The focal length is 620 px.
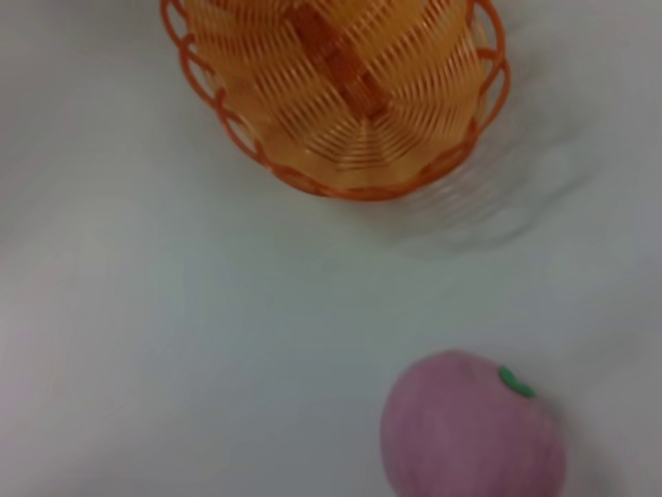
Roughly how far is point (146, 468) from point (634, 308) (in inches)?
8.38

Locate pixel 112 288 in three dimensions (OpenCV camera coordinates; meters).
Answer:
(-0.106, 0.018, 0.297)

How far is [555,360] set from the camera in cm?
25.3

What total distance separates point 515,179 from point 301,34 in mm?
125

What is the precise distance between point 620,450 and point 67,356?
0.239 metres

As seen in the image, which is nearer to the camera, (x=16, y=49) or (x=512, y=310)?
(x=512, y=310)

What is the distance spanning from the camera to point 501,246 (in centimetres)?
26.9

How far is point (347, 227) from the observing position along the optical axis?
11.20 inches

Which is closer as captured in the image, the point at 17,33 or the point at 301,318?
the point at 301,318

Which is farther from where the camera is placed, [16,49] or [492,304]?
[16,49]

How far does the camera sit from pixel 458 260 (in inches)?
10.67

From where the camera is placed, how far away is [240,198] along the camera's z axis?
0.979 ft

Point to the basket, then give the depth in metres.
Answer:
(341, 84), 0.299 metres

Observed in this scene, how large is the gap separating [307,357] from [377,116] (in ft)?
0.377

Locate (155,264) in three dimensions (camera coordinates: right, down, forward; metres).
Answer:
(-0.086, 0.007, 0.297)

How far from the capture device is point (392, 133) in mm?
286

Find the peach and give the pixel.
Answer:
[473, 429]

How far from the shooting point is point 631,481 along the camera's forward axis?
0.237m

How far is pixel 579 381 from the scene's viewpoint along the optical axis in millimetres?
249
